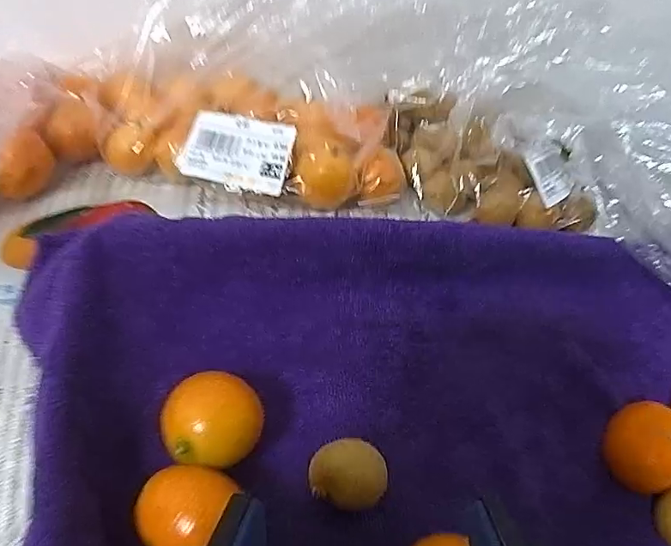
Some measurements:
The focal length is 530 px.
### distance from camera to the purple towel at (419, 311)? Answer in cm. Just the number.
23.4

